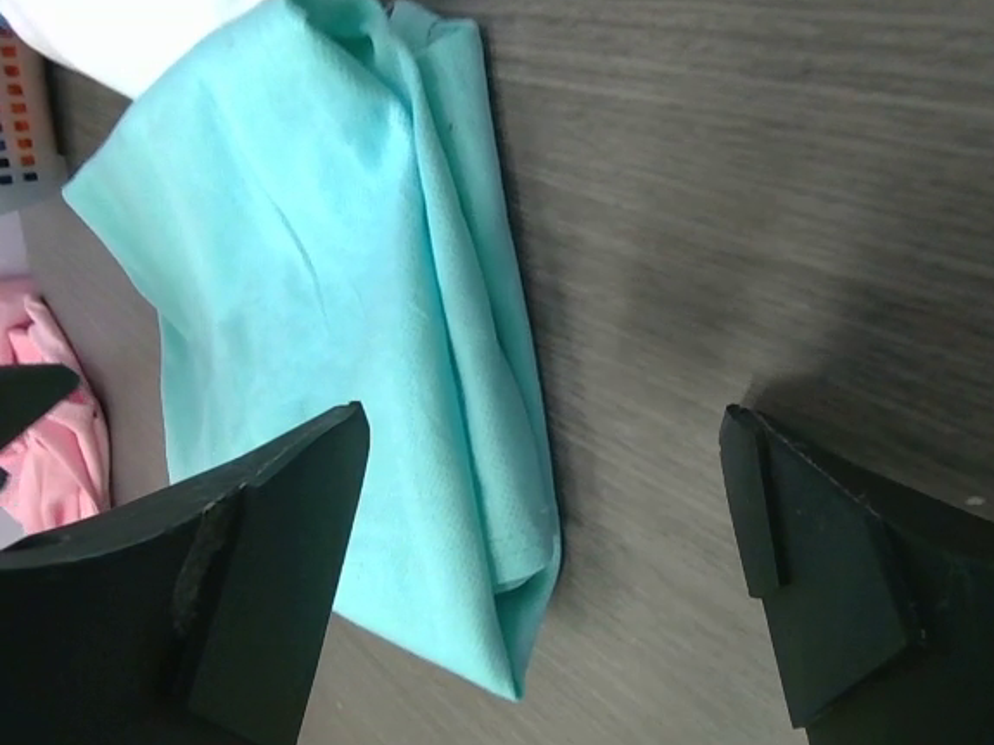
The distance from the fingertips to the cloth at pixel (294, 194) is 104 millimeters.
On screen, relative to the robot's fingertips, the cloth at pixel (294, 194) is higher.
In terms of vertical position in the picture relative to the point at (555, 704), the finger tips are further up.
